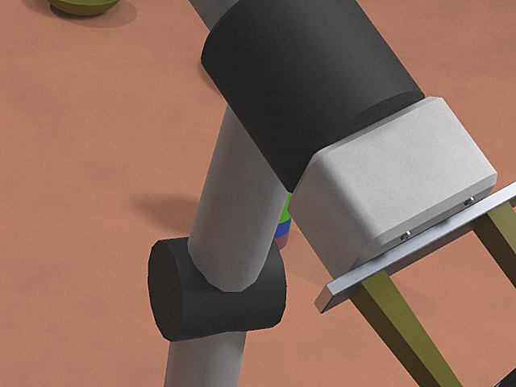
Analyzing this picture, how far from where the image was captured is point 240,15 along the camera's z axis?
0.581 metres

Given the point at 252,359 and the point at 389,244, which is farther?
the point at 252,359

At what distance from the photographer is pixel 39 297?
3.583 ft

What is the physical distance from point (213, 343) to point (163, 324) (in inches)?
1.33

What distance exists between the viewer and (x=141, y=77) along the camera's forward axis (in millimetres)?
1437

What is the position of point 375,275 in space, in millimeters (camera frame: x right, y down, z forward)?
(47, 33, 560)

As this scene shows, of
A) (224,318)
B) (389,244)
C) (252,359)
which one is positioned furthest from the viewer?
(252,359)

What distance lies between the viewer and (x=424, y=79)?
153.0 cm

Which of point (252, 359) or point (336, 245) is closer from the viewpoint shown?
point (336, 245)

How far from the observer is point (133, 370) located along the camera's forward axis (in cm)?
103.2

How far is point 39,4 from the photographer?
155.4cm

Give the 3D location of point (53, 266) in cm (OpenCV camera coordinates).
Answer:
(-16.7, 6.0, 113.0)

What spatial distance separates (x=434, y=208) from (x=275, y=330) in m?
0.551

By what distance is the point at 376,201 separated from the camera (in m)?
0.555

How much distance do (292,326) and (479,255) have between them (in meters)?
0.221

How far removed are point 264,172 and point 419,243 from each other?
0.221m

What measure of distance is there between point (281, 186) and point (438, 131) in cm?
22.8

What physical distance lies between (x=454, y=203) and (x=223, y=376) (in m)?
0.362

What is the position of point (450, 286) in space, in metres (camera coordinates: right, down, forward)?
(0.165, 0.080, 1.187)

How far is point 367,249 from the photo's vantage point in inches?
21.81

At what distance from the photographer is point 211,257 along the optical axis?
2.734ft

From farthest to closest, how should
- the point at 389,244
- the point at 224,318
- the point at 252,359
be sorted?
the point at 252,359, the point at 224,318, the point at 389,244

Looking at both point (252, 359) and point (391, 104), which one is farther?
point (252, 359)
